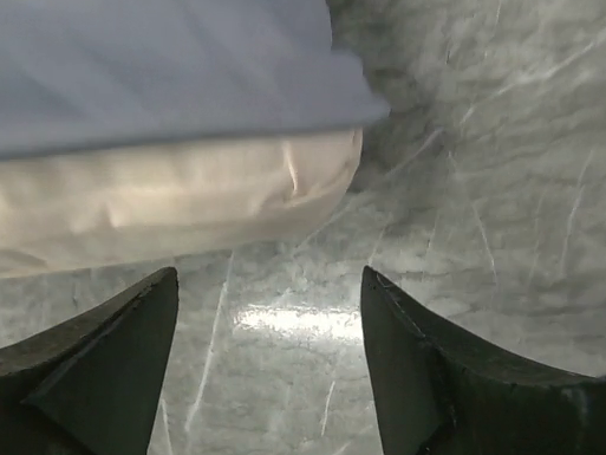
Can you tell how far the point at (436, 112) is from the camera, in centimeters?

approximately 19.9cm

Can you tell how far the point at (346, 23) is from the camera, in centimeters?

approximately 21.4cm

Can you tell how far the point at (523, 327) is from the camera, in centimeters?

approximately 18.9cm

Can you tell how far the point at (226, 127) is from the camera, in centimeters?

approximately 15.3cm

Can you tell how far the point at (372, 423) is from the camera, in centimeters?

approximately 22.3cm

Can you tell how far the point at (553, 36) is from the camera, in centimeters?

approximately 17.7cm

